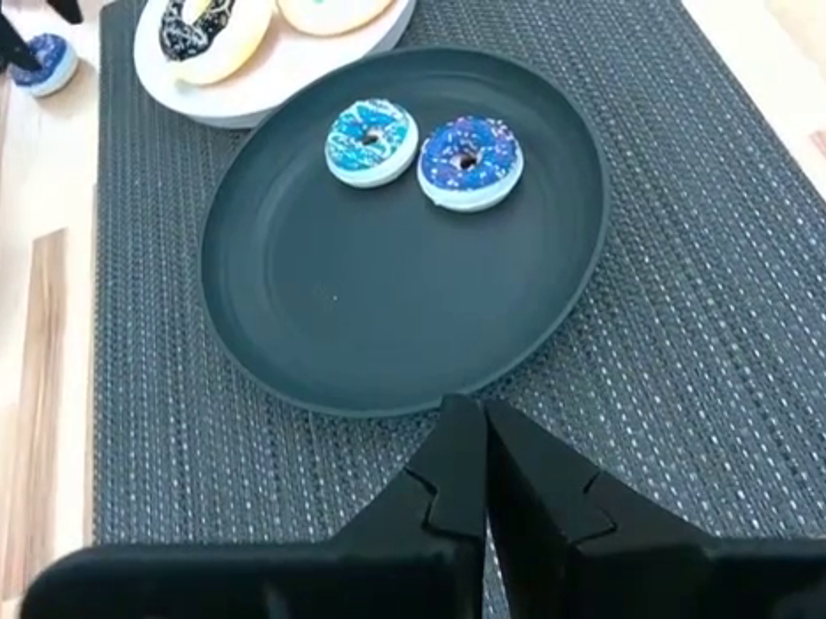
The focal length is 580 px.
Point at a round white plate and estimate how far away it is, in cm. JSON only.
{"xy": [293, 59], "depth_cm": 35.4}
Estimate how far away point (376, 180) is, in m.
0.286
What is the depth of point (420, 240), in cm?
27.6
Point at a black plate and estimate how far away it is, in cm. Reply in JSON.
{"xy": [383, 298], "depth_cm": 26.8}
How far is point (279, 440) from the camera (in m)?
0.262
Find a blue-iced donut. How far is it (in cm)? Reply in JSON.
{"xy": [373, 138], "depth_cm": 29.6}
